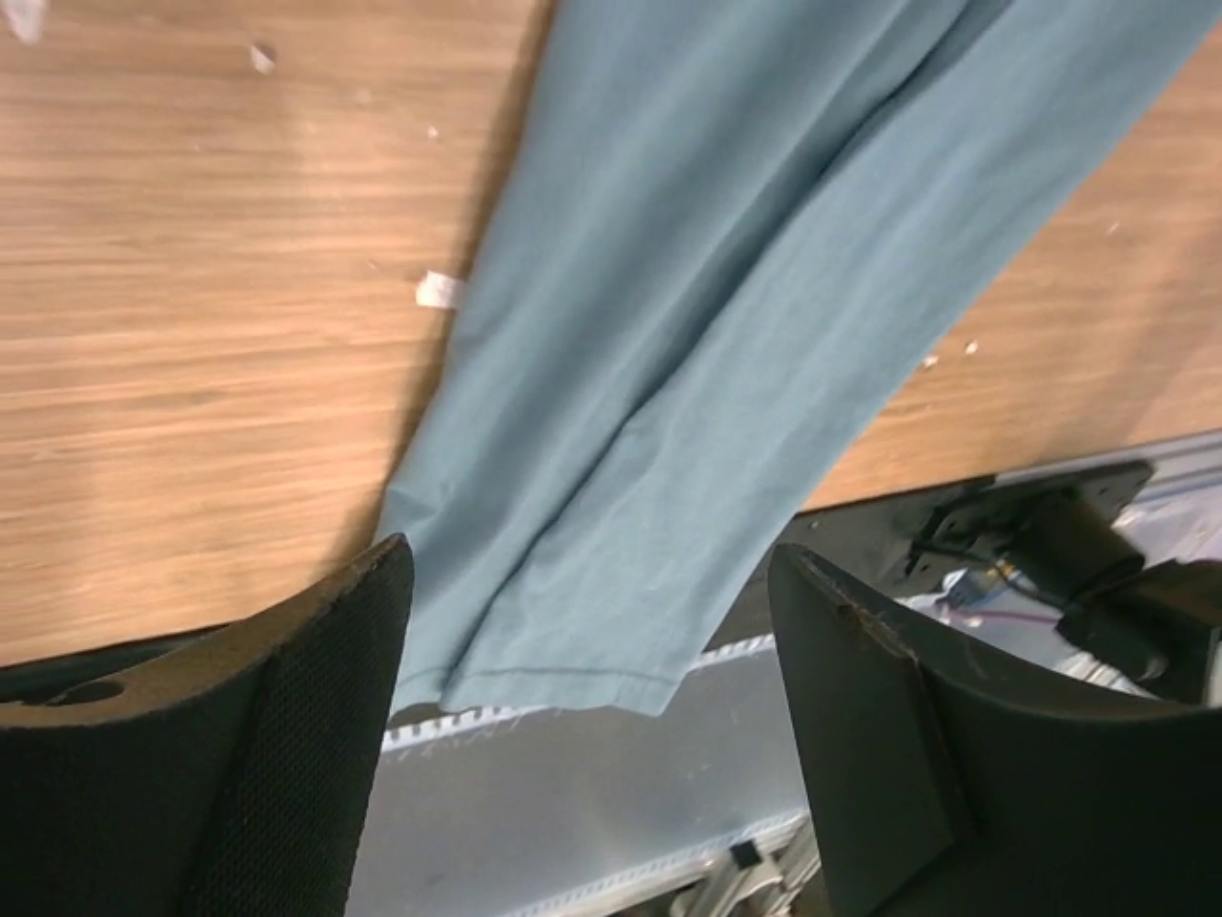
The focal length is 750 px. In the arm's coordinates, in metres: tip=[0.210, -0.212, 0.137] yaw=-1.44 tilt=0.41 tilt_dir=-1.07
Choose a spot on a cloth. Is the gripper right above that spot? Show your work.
Cloth: at (760, 199)
Going straight down, the gripper lands at: (446, 268)
Offset right in the image ~ 0.109 m
Offset up in the image ~ 0.009 m
Image right, in the arm's axes = (cos(yaw), sin(yaw)) = (cos(-1.44), sin(-1.44)) = (0.130, -0.991)
Image up, in the arm's axes = (-sin(yaw), cos(yaw)) = (0.991, 0.130)
Move = offset right * image right + offset up * image up = 0.109 * (0.130, -0.991) + 0.009 * (0.991, 0.130) = (0.023, -0.107) m
Target = tip + move = (0.210, -0.212) + (0.023, -0.107) = (0.233, -0.319) m
Length of the move = sqrt(0.023**2 + (-0.107)**2) = 0.109 m
Lined up (within 0.02 m)? 0.109 >= 0.02, so no
